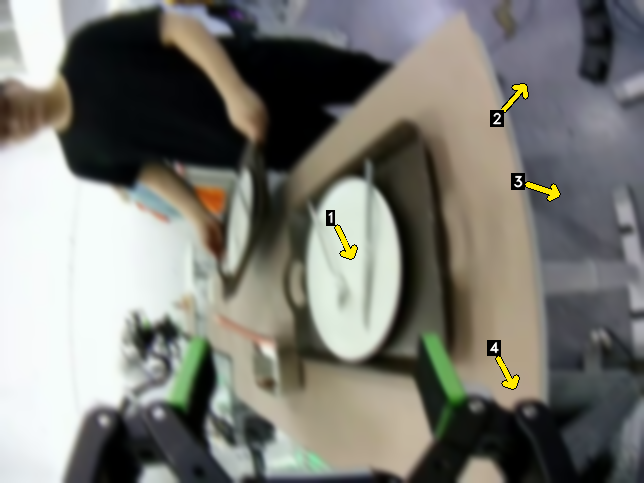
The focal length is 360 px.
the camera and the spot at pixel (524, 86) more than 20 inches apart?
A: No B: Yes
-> B
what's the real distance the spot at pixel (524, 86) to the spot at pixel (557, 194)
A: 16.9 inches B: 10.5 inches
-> A
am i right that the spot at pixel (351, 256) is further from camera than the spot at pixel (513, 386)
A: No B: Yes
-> B
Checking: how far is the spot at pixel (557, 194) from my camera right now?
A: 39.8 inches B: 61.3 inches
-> A
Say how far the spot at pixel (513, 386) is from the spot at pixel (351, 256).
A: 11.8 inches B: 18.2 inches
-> A
